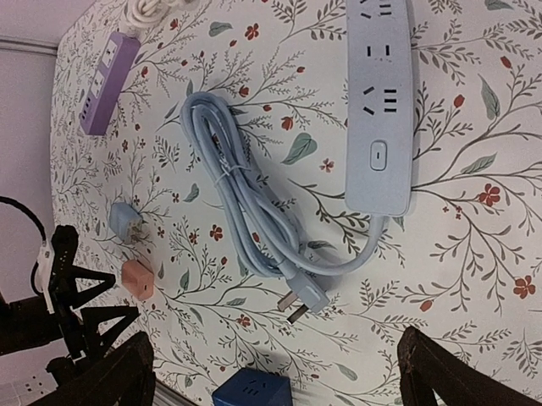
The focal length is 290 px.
Which edge of the image, left or right, is the gripper closer to than the grey power strip at (381, 82) is?
Answer: left
Would it be incorrect to say the grey power strip at (381, 82) sits farther from the lens than the purple power strip at (121, 50)?
Answer: yes
Which side of the frame should the arm head for if it wants to touch the purple power strip at (121, 50): right or left?
Answer: left
Consider two claims. First: the purple power strip at (121, 50) is farther from the lens than the plug at (306, 291). Second: the plug at (306, 291) is farther from the lens than the purple power strip at (121, 50). Which one is wrong, the second claim or the first claim?
Answer: the second claim
Which side of the photo, top or bottom, should a crop start from so that the plug at (306, 291) disappears before the grey power strip at (381, 82)?
Answer: bottom
Using clock directions with 12 straight ahead, is the purple power strip at (121, 50) nearer 3 o'clock or 9 o'clock for someone behind the camera facing the same way?
Answer: 9 o'clock
